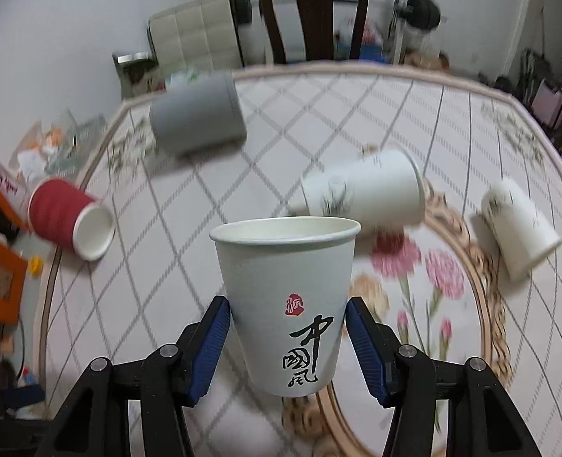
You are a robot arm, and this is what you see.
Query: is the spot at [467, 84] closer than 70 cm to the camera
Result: Yes
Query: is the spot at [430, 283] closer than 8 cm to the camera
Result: No
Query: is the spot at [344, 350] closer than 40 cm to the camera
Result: Yes
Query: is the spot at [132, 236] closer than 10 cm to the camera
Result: No
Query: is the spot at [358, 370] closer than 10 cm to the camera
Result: No
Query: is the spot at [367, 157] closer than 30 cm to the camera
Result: Yes
